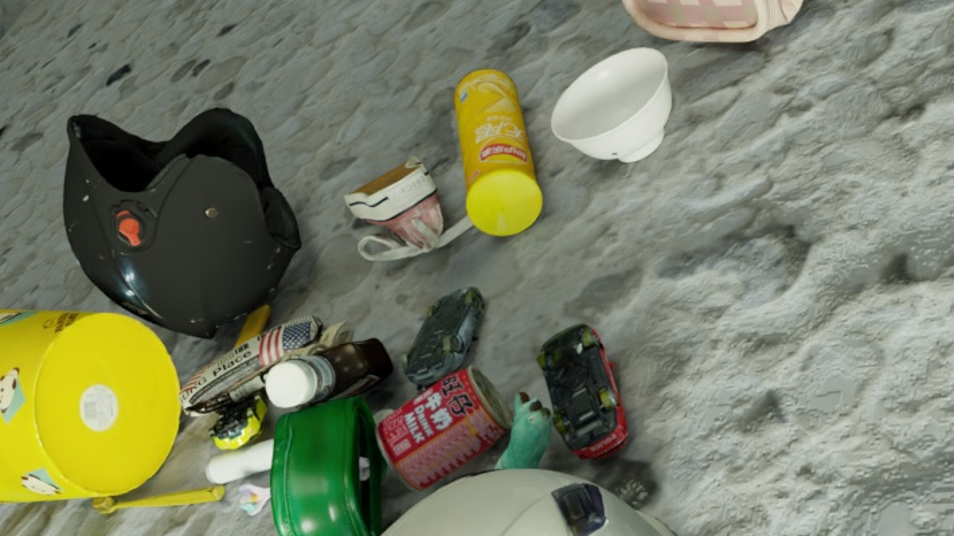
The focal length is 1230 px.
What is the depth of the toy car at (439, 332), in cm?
109.2
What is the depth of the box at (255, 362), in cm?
123.6
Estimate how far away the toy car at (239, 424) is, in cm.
118.6
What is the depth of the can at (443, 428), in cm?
98.2
